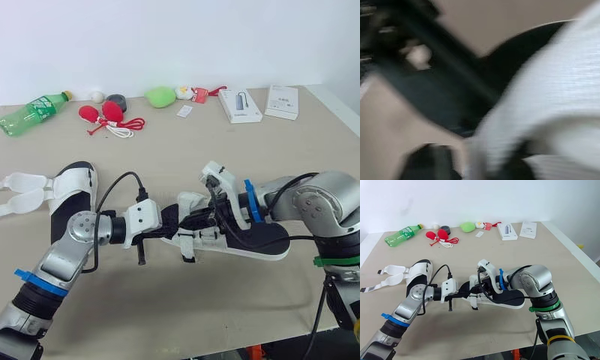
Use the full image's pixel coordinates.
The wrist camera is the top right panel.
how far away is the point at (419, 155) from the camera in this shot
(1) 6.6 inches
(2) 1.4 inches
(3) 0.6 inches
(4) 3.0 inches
(4) 3.0 inches
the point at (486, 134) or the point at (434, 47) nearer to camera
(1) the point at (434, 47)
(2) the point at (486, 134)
(2) the point at (486, 134)
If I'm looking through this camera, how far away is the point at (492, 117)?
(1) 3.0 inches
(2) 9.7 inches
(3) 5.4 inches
(1) 3.0 inches
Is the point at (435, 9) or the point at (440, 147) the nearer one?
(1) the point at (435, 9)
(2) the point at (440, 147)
(2) the point at (440, 147)
